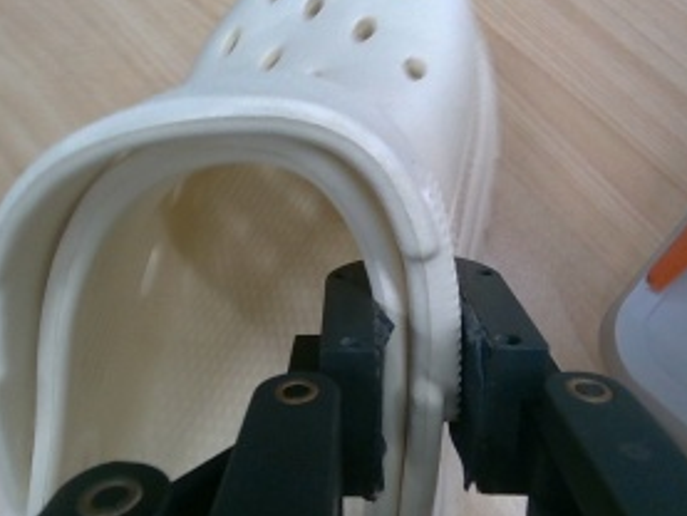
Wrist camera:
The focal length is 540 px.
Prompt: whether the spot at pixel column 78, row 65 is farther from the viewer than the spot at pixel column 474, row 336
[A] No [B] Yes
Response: [B]

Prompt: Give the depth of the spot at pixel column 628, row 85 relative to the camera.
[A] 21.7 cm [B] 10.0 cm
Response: [A]

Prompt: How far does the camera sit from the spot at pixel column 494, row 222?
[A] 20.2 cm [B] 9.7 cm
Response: [A]

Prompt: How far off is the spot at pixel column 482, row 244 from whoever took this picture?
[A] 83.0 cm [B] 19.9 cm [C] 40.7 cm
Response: [B]

